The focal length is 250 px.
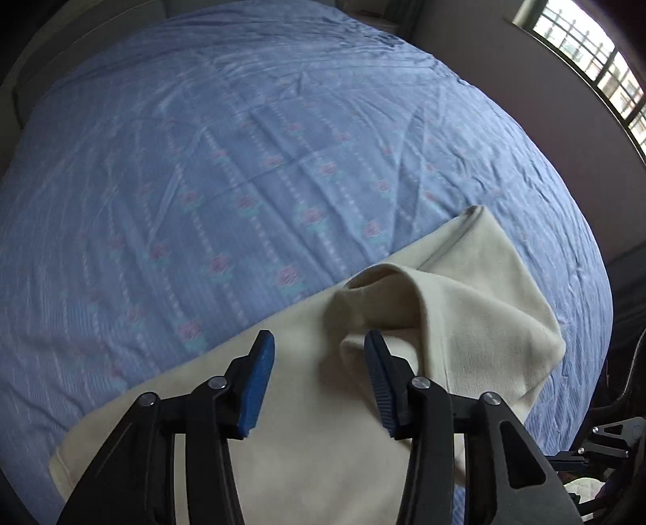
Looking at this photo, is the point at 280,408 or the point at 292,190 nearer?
the point at 280,408

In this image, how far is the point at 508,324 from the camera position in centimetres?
18.2

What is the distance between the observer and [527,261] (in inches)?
10.40

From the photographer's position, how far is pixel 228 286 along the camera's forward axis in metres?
0.200

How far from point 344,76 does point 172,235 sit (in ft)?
1.340

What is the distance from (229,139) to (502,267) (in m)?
0.373

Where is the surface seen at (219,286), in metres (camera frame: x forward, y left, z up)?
(0.198, 0.084, -0.010)

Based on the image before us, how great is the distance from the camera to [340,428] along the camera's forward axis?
172 mm

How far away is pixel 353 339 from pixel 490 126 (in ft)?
1.890

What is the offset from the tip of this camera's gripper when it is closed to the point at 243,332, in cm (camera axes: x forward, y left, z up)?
(5.8, 6.1, -1.2)

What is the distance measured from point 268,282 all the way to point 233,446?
143 mm

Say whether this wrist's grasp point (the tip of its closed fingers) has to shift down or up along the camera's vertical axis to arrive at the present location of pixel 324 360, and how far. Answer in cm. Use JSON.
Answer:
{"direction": "down", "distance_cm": 3.2}

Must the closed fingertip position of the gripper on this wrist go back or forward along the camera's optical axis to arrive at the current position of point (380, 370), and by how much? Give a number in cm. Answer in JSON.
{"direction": "back", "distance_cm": 4.1}

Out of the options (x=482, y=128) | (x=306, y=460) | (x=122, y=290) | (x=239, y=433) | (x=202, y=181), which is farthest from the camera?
(x=482, y=128)

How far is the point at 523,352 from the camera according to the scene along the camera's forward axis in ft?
0.581

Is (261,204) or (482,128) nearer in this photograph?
(261,204)

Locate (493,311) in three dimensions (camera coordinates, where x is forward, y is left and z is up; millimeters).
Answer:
(185, -158, -33)

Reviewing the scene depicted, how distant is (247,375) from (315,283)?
0.133m

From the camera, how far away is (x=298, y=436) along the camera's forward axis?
0.165 meters

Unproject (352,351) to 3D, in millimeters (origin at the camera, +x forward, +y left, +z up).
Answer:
(182, -25, -59)

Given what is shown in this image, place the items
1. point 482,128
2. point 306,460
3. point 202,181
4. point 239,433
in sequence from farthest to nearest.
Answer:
point 482,128 → point 202,181 → point 306,460 → point 239,433

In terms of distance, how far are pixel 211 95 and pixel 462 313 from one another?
0.439 meters

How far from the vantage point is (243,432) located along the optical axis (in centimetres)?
6.3

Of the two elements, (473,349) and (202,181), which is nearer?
(473,349)

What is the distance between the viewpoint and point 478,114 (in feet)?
1.322

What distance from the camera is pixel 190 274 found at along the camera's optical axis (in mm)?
198

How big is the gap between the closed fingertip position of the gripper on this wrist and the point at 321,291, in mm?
81
